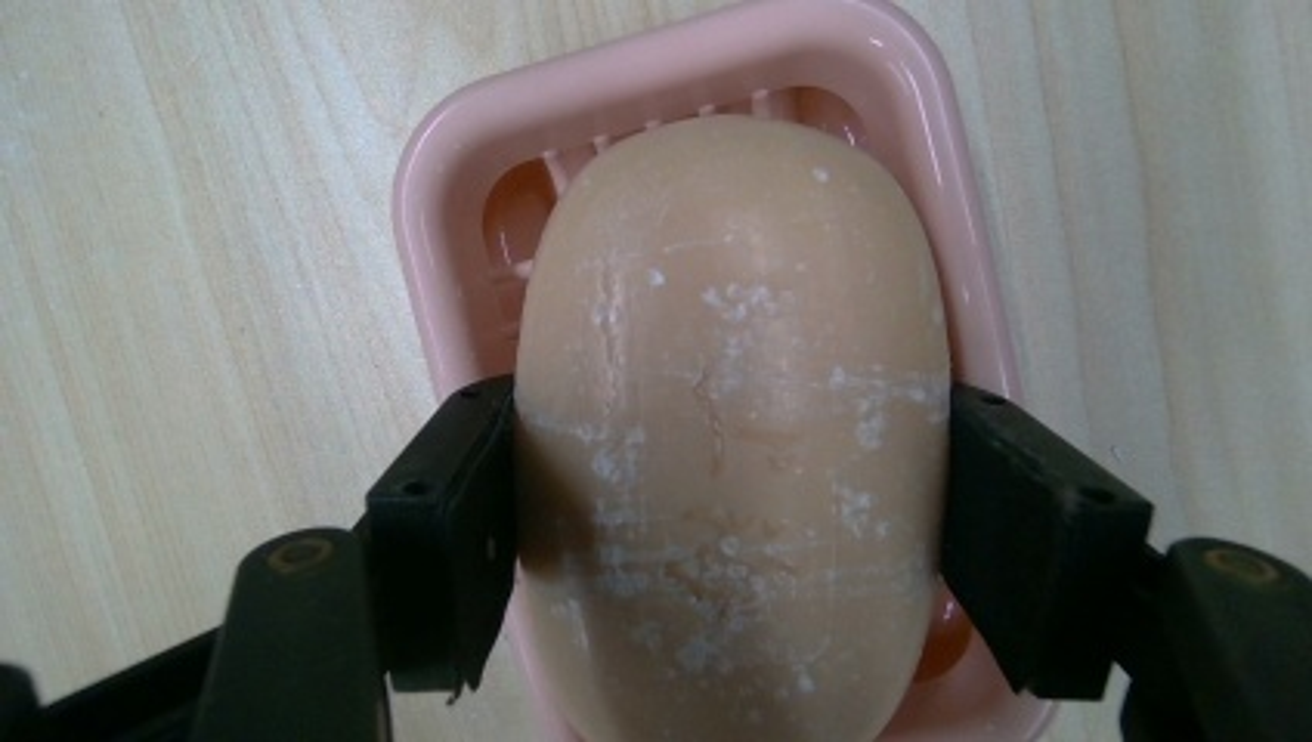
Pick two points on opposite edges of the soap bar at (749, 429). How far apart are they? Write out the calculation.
Real span ≈ 5.0 cm
Opposite edges: (518, 429), (945, 429)
Apparent span = 945 − 518 = 427 px
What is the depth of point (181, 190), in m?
0.137
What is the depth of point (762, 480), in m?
0.072
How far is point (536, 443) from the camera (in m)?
0.079
